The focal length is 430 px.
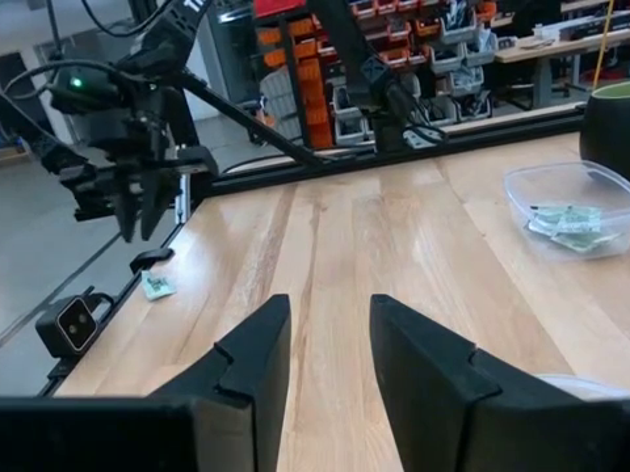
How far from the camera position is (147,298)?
48.9cm

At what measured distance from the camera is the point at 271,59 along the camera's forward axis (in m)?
2.36

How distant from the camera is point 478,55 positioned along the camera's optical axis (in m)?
1.91

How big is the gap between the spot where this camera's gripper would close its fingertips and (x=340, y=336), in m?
0.27

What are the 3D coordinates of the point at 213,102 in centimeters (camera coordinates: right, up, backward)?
(-17.6, 23.0, -72.0)

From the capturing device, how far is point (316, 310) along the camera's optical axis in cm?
40.6

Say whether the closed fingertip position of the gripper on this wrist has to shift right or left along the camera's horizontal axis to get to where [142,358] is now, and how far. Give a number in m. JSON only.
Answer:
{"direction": "left", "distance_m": 0.167}

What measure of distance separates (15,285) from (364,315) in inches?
116.55

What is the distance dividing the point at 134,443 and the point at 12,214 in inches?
197.33

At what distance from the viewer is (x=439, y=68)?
1.98 metres

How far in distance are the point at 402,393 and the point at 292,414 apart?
238mm

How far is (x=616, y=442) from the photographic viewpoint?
0.04 m

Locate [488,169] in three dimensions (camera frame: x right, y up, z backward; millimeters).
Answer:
(252, 97, -635)

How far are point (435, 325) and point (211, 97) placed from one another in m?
0.71

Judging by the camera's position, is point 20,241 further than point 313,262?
Yes

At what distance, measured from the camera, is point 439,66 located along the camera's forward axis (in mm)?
1968

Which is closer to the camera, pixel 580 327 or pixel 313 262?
pixel 580 327

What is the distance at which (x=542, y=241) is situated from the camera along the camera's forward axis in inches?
17.25

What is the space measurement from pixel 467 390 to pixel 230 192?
0.75m

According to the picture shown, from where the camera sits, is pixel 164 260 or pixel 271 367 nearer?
pixel 271 367

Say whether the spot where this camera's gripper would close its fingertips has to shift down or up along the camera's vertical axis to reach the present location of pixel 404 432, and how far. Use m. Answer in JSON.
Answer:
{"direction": "down", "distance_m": 0.019}

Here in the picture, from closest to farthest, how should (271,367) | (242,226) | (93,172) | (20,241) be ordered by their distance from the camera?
1. (271,367)
2. (93,172)
3. (242,226)
4. (20,241)

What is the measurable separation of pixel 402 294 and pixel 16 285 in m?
2.97

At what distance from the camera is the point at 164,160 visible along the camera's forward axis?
1.513 ft

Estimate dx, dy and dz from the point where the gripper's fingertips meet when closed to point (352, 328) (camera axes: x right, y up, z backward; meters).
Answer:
(0.029, -0.062, -0.263)

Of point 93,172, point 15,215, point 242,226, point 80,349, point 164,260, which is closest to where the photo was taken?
point 80,349

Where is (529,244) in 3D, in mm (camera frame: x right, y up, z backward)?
(214, -9, -438)
